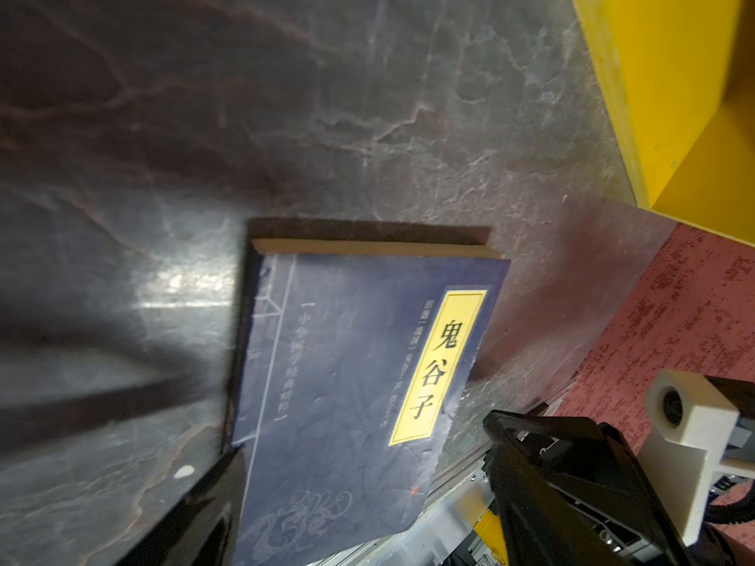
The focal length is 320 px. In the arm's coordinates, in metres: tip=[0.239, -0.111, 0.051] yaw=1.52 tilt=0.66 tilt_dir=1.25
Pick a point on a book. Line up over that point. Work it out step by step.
Book: pixel (367, 317)
Where the gripper would land: (307, 380)
Error right in the picture ≈ 0.027 m
Error up in the picture ≈ 0.014 m
Picture right, in the arm's axes = (cos(yaw), sin(yaw)) = (cos(1.52), sin(1.52)) = (0.051, 0.999)
Picture up, in the arm's axes = (-sin(yaw), cos(yaw)) = (-0.999, 0.051)
Move = error right × picture right + error up × picture up = 0.027 × (0.051, 0.999) + 0.014 × (-0.999, 0.051) = (-0.013, 0.028) m
New position = tip + move = (0.239, -0.111) + (-0.013, 0.028) = (0.226, -0.083) m
Distance to move = √((-0.013)² + 0.028²) = 0.031 m
Lined up before the move (within 0.02 m)? 0.031 ≥ 0.02, so no
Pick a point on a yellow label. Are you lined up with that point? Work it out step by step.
Yellow label: pixel (458, 309)
Where the gripper would land: (307, 380)
Error right in the picture ≈ 0.077 m
Error up in the picture ≈ -0.004 m
Picture right, in the arm's axes = (cos(yaw), sin(yaw)) = (cos(1.52), sin(1.52)) = (0.051, 0.999)
Picture up, in the arm's axes = (-sin(yaw), cos(yaw)) = (-0.999, 0.051)
Move = error right × picture right + error up × picture up = 0.077 × (0.051, 0.999) + (-0.004) × (-0.999, 0.051) = (0.008, 0.077) m
New position = tip + move = (0.239, -0.111) + (0.008, 0.077) = (0.247, -0.034) m
Distance to move = √(0.008² + 0.077²) = 0.077 m
Lined up (within 0.02 m)? 0.077 ≥ 0.02, so no
